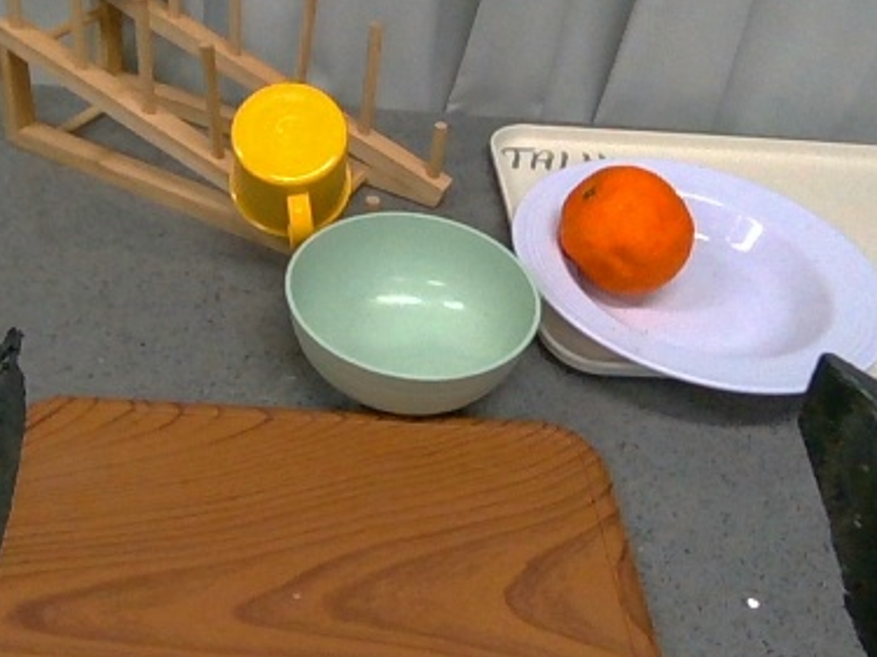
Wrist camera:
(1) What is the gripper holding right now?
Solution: Nothing
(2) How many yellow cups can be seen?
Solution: There is one yellow cup.
(3) How far left or right, up or down, and forward or back must the fingertips move to reach the wooden board located at (298, 595)?
Solution: 1.9 cm to the left / 27.4 cm down / 18.4 cm forward
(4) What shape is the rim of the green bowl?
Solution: Round
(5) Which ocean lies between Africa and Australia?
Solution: The Indian Ocean
